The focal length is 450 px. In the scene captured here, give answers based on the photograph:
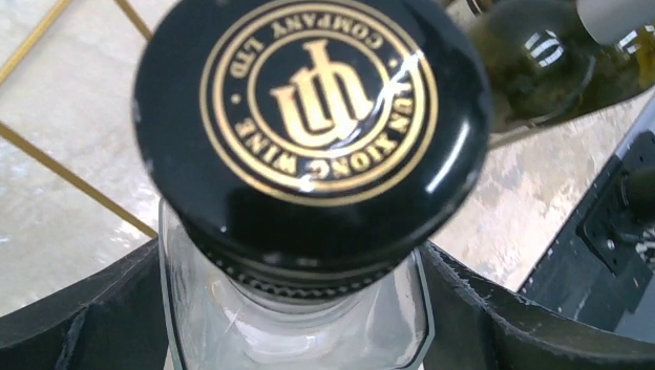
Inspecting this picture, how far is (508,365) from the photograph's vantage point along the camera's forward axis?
7.4 cm

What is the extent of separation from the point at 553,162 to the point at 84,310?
0.522m

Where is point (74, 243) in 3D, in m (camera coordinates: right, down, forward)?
(-0.175, 0.040, 0.308)

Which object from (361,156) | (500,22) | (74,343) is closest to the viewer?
(361,156)

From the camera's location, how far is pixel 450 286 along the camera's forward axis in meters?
0.103

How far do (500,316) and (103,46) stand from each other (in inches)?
13.88

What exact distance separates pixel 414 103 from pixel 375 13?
1.5 centimetres

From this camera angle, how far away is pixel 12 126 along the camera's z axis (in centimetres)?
30.5

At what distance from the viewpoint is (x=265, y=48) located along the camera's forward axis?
2.39 inches

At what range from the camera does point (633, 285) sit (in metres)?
0.508

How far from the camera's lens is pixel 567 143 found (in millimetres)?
525

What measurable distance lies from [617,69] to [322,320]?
0.261m

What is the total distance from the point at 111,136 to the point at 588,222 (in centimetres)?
48.2

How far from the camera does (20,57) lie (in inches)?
12.37

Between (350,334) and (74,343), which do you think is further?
(350,334)

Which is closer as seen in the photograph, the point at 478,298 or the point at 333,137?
the point at 333,137

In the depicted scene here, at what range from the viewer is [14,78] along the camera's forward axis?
31.1 centimetres

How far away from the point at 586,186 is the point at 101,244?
50.5cm

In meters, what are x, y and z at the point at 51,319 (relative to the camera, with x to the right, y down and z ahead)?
(-0.050, 0.024, 0.080)

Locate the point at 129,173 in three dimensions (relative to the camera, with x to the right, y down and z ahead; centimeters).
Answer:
(-14.7, -0.9, 33.0)

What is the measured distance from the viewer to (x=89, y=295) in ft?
0.307

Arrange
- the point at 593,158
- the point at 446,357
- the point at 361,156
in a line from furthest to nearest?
1. the point at 593,158
2. the point at 446,357
3. the point at 361,156
